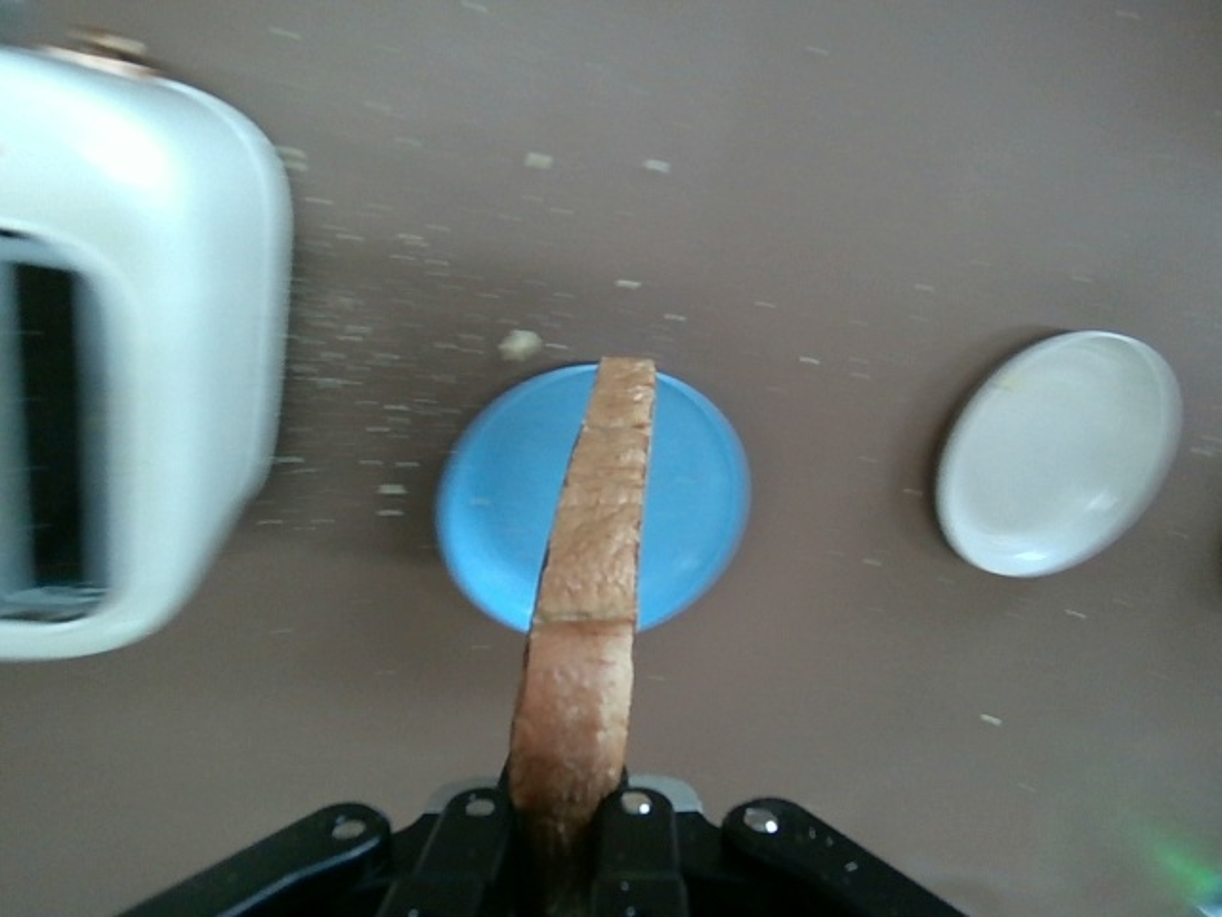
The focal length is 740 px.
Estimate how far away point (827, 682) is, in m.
0.619
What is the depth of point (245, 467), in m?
0.396
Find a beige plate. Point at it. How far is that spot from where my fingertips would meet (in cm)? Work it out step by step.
Where the fingertips would meet: at (571, 746), depth ≈ 16.4 cm
Beige plate: at (1060, 453), depth ≈ 56.9 cm
Forward = object depth - fingertip depth = 56.9 - 16.4 = 40.5 cm
Right of the fingertips ≈ 35.4 cm
Down from the fingertips ≈ -7.2 cm
Straight-line distance = sqrt(forward^2 + right^2 + down^2) = sqrt(40.5^2 + 35.4^2 + (-7.2)^2) = 54.3 cm
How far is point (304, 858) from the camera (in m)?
0.102
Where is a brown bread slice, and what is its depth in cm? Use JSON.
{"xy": [592, 554], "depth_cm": 14.5}
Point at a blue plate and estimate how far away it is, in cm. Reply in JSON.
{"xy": [688, 507], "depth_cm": 51.0}
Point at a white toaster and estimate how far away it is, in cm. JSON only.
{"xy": [134, 344], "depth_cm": 25.4}
